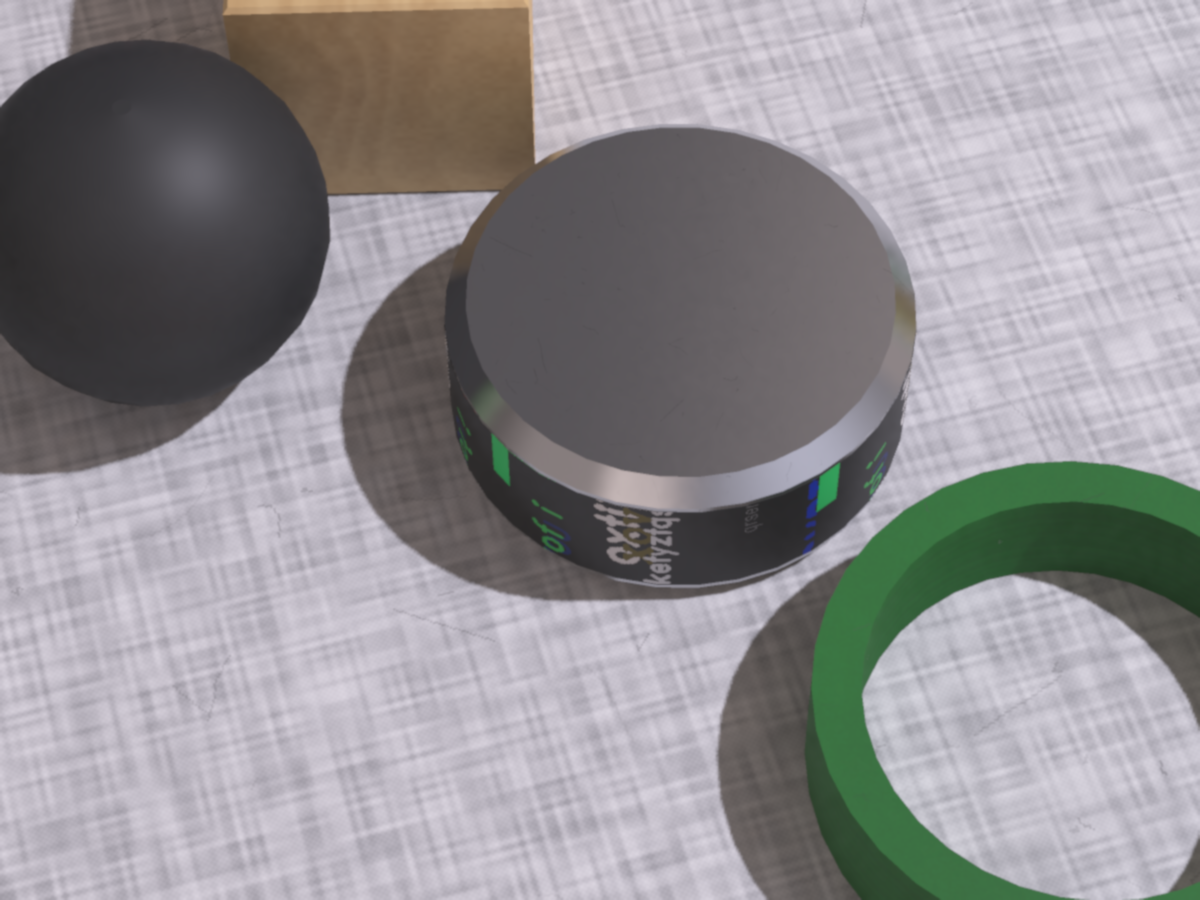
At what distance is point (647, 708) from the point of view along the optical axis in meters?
0.54

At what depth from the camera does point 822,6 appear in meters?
0.63

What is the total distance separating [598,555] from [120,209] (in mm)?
104

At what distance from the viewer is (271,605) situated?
550 mm

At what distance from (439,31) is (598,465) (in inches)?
3.61

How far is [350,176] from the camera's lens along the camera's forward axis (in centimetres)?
59.5

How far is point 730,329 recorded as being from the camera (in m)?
0.54

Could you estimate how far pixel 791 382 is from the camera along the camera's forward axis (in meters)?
0.53

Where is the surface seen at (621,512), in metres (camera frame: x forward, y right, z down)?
(0.528, 0.004, 0.011)

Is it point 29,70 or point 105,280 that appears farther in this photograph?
point 29,70

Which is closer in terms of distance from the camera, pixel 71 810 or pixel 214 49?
pixel 71 810

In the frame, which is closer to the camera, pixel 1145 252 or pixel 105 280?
pixel 105 280

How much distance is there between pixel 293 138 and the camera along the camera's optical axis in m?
0.54

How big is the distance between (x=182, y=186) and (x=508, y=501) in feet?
0.27

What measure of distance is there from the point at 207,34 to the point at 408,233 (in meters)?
0.07

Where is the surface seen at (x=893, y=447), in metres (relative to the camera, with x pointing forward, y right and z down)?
(0.555, 0.054, 0.000)

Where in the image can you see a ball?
[155, 222]

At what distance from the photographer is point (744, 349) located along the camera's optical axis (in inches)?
21.16
